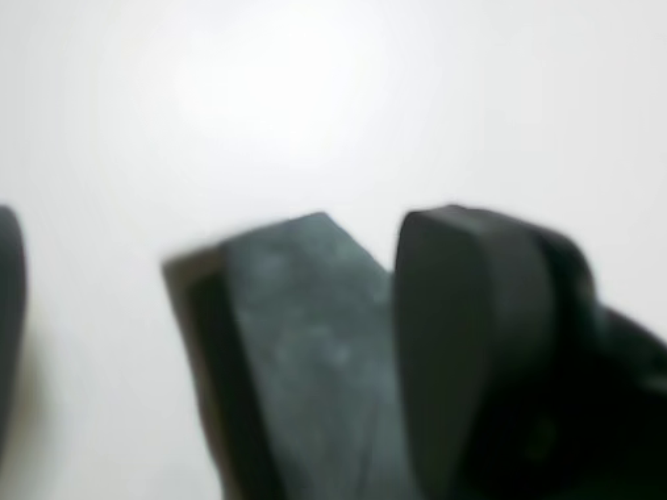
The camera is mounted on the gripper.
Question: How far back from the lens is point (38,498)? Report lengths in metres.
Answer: 0.151

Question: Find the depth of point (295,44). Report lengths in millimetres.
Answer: 189

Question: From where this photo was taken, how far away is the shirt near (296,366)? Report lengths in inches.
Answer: 7.3

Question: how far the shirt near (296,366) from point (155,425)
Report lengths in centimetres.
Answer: 3.9

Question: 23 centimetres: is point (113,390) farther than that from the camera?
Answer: no

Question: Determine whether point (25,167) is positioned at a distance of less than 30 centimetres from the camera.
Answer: yes

